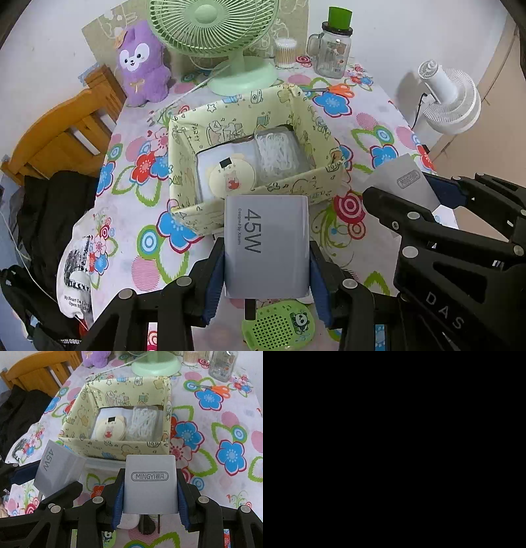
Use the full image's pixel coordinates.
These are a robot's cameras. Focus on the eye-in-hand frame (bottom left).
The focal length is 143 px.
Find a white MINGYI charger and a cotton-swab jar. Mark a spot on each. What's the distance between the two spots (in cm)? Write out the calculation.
White MINGYI charger: at (151, 484), depth ≈ 9.6 cm
Cotton-swab jar: at (190, 353), depth ≈ 40.5 cm
Difference across the image ≈ 33.8 cm
Depth difference = 40.5 − 9.6 = 30.9 cm
Total distance = √(difference across the image² + depth difference²) = √(33.8² + 30.9²) = 45.8 cm
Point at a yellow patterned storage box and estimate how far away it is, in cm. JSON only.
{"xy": [114, 444], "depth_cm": 20.5}
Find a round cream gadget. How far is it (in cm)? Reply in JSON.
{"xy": [110, 429], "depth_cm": 31.1}
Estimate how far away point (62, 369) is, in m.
0.596
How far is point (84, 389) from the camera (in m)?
0.284
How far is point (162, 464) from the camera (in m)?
0.104
